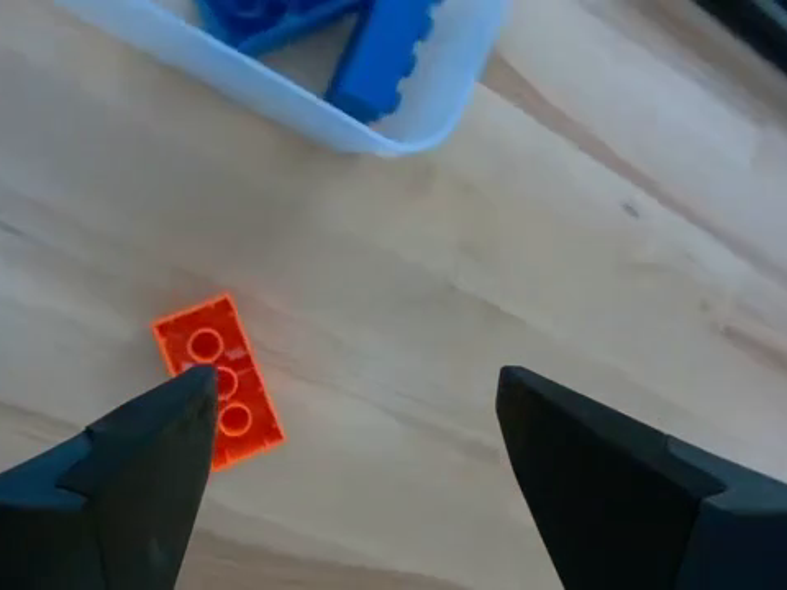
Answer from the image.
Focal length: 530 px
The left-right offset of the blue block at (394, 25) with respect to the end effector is 17 mm right.
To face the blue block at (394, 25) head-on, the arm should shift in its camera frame up.
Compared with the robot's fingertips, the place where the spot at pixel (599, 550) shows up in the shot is lower.
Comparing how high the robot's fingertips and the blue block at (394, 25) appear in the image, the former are lower.
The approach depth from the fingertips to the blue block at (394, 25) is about 119 mm.
